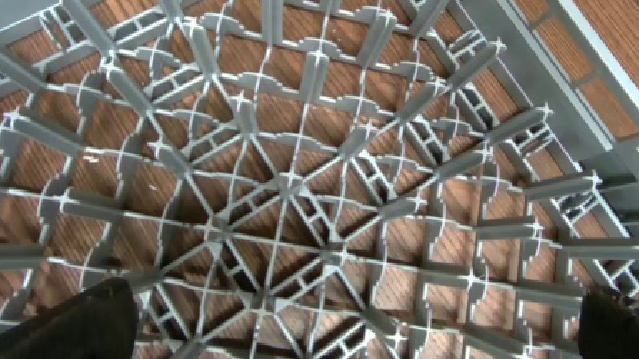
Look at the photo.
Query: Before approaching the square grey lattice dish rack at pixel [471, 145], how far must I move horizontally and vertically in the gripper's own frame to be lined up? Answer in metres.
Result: 0.090 meters right, 0.096 meters down.
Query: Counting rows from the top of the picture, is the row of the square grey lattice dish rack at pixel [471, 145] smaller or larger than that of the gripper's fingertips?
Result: Smaller.
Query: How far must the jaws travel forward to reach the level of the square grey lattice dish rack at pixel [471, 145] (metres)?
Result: About 0.266 meters.
